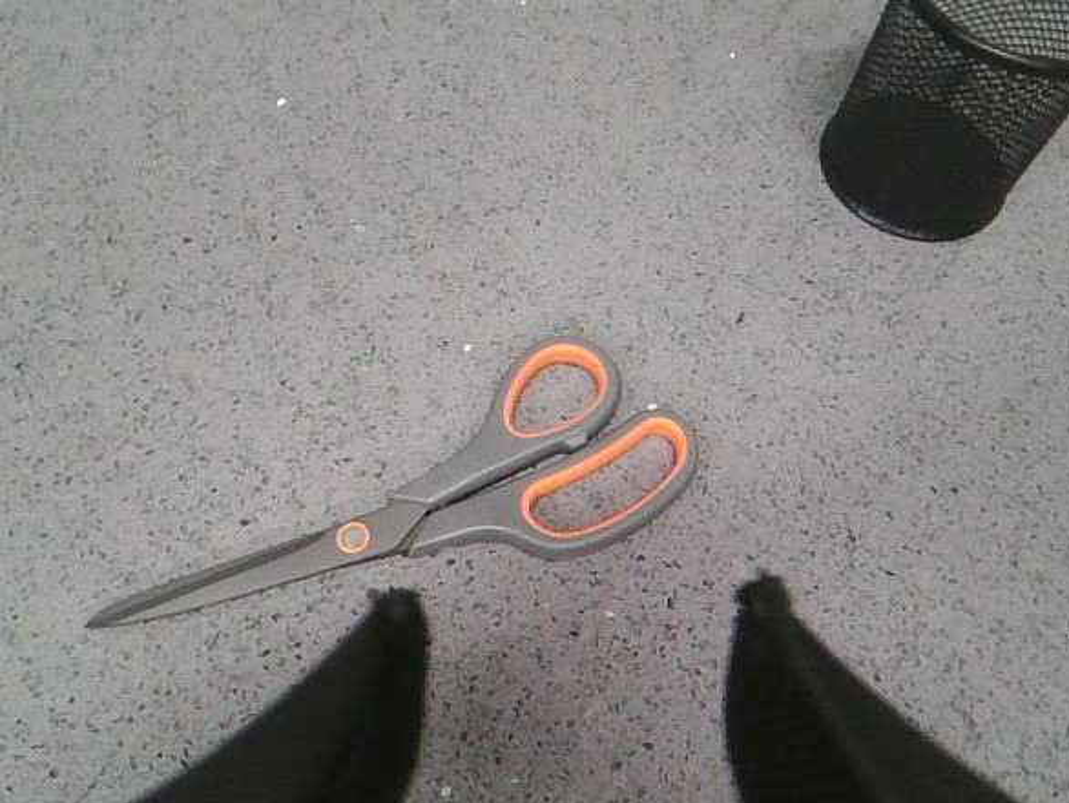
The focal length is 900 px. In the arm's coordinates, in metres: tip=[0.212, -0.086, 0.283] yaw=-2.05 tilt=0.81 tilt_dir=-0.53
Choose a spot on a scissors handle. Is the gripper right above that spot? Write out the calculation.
Scissors handle: at (497, 515)
Where the gripper would land: (534, 761)
Gap right in the image ≈ -0.016 m
Gap up in the image ≈ 0.074 m
Image right, in the arm's axes = (cos(yaw), sin(yaw)) = (cos(-2.05), sin(-2.05)) = (-0.461, -0.887)
Image up, in the arm's axes = (-sin(yaw), cos(yaw)) = (0.887, -0.461)
Move = gap right × image right + gap up × image up = -0.016 × (-0.461, -0.887) + 0.074 × (0.887, -0.461) = (0.073, -0.020) m
Target = tip + move = (0.212, -0.086) + (0.073, -0.020) = (0.285, -0.106) m
Distance to move = √(0.073² + (-0.020)²) = 0.076 m
Lined up (within 0.02 m)? 0.076 ≥ 0.02, so no
